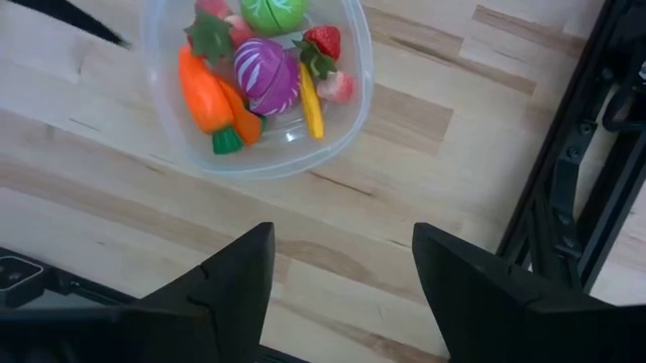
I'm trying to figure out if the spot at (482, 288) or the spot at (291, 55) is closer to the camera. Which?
The spot at (482, 288)
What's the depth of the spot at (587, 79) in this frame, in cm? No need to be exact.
25 cm
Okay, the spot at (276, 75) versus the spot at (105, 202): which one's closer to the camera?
The spot at (276, 75)
